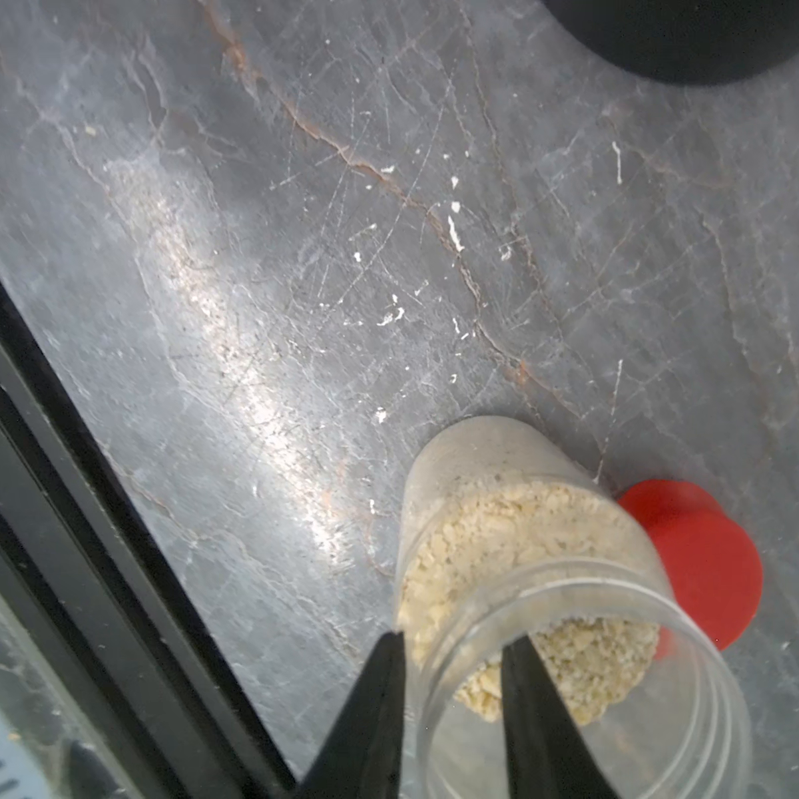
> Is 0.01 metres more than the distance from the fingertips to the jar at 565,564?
no
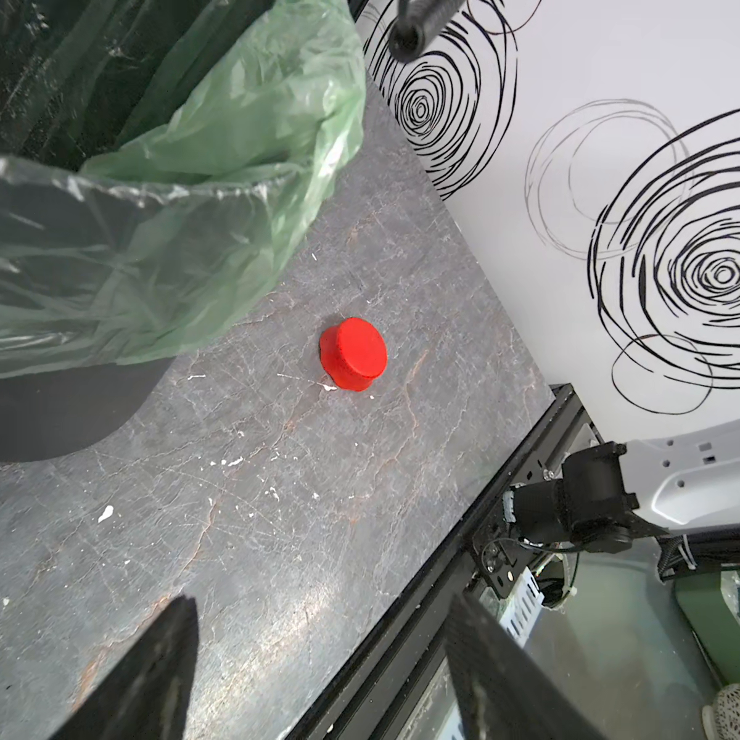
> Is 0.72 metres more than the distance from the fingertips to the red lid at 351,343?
yes
